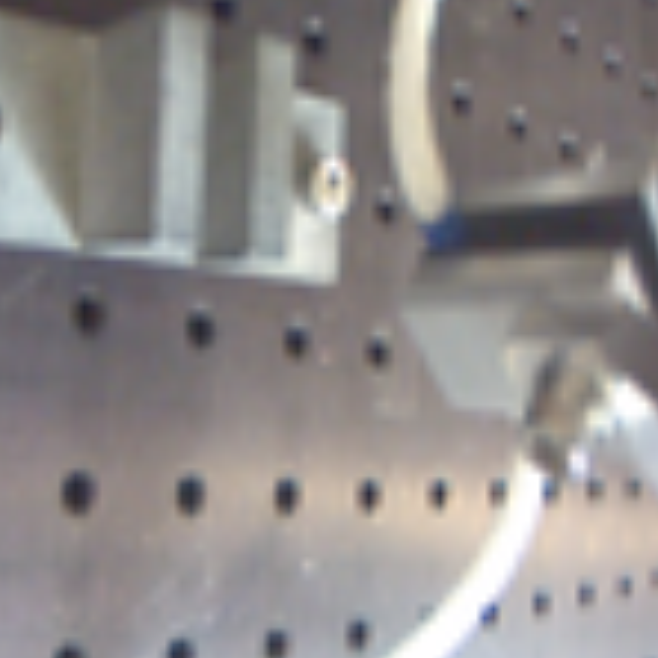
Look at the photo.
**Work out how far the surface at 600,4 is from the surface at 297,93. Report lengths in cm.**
12.3

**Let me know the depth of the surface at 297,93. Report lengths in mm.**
191

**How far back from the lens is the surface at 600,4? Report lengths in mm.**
268

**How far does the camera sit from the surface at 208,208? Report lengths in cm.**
16.1

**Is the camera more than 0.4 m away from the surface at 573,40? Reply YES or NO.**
NO.

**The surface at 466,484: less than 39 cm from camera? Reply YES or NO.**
YES.

